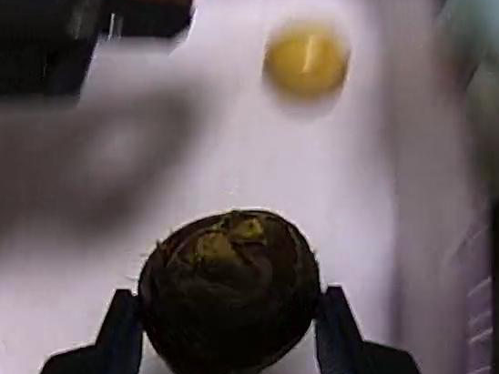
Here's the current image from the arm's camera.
If the robot grabbed the yellow fruit @ (307,55) when it meant to grab the dark brown wrinkled fruit @ (228,292), did it err to the right or left?
right

Sweeping your eyes right to left across the picture, which one do you see second, the yellow fruit @ (307,55) or the dark brown wrinkled fruit @ (228,292)?
the dark brown wrinkled fruit

Reading the photo row by row from the bottom, which of the yellow fruit @ (307,55) or the dark brown wrinkled fruit @ (228,292) would you reach first?
the dark brown wrinkled fruit

